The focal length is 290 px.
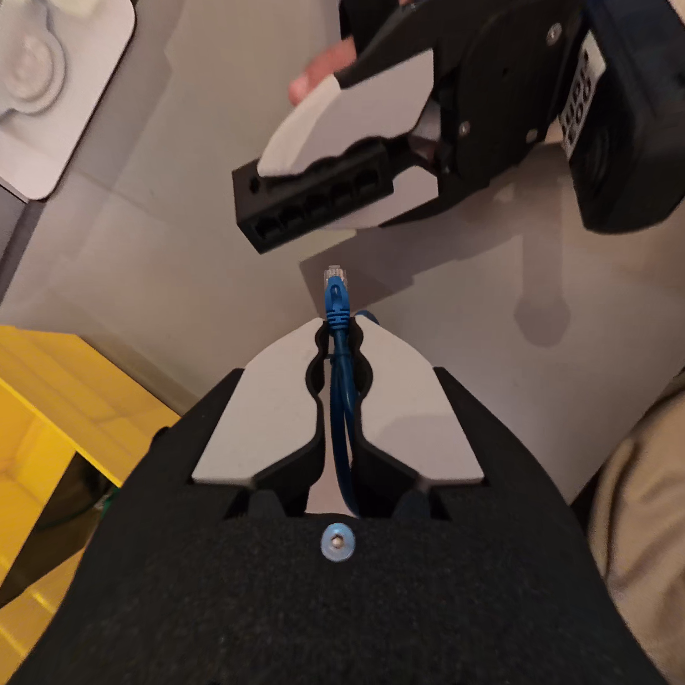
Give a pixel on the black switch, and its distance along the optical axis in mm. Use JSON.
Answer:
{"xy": [311, 200], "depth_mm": 153}

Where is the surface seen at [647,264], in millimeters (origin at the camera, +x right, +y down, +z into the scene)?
(224, -57, 211)

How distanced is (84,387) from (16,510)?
0.200 meters

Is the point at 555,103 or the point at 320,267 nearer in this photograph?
the point at 555,103

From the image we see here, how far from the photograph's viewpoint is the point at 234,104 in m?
0.269

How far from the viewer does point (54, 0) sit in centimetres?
29.7

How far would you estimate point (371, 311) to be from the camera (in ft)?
0.823

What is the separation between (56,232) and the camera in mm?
311

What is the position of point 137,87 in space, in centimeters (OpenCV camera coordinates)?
(-20.5, -25.5, 28.7)

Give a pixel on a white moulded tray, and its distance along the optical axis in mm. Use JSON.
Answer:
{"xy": [44, 85], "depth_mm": 295}

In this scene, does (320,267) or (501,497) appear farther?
(320,267)

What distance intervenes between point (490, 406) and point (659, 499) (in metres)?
0.163

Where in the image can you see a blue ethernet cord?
(336,307)

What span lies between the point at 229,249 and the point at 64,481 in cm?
23.1

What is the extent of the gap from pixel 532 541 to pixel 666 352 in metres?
0.259

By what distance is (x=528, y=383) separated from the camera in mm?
229

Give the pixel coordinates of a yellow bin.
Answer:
(48, 426)

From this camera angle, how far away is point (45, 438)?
0.317 meters

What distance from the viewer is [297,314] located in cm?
26.4

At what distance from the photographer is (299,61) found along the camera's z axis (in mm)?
256

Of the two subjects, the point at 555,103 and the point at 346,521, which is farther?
the point at 555,103
